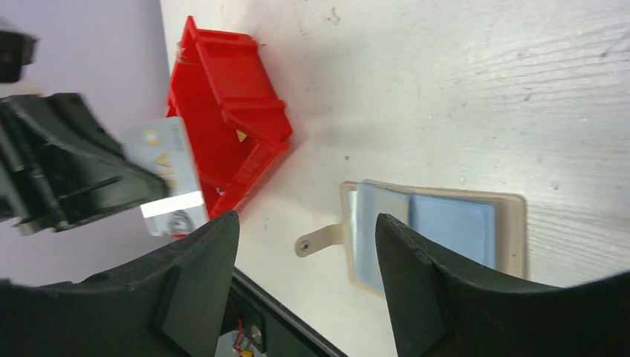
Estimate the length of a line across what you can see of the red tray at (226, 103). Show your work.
Physical size ≈ 19.4 cm
Edges: (187, 19), (255, 180)
Size in pixels = √((255 - 187)² + (180 - 19)²) = 175 px
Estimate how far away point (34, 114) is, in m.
0.23
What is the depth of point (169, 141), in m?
0.23
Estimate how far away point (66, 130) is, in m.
0.24
